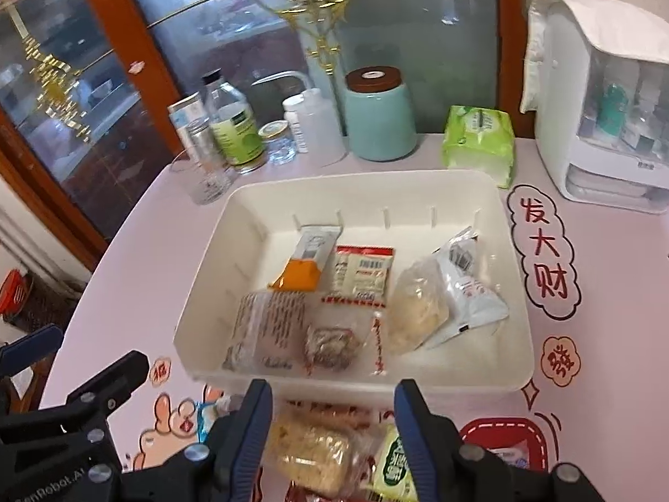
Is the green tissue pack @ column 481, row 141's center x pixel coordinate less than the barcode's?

No

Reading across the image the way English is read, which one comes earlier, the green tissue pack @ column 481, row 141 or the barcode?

The barcode

